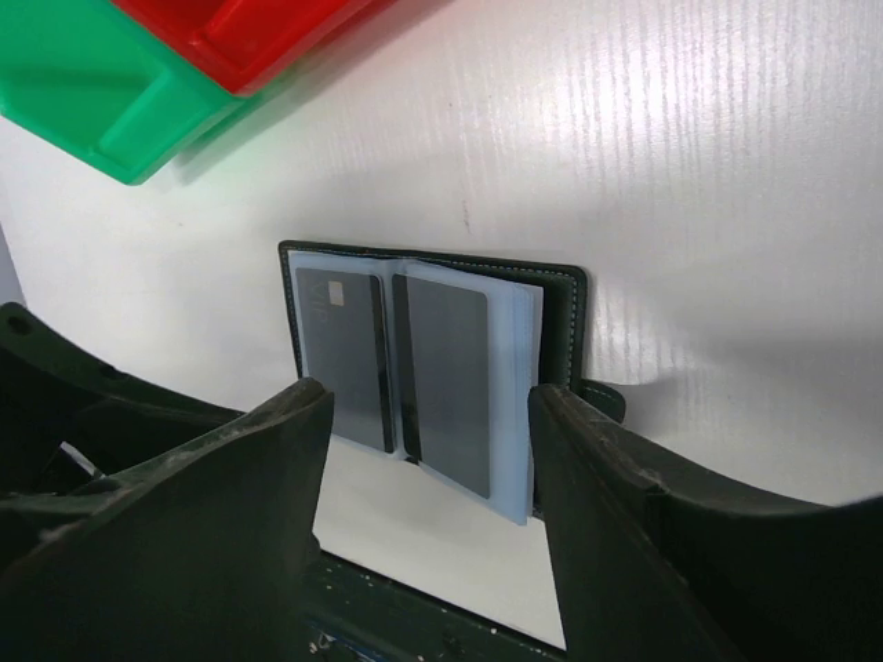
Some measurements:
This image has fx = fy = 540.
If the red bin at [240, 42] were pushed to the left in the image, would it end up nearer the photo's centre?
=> no
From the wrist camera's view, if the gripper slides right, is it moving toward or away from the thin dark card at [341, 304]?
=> away from
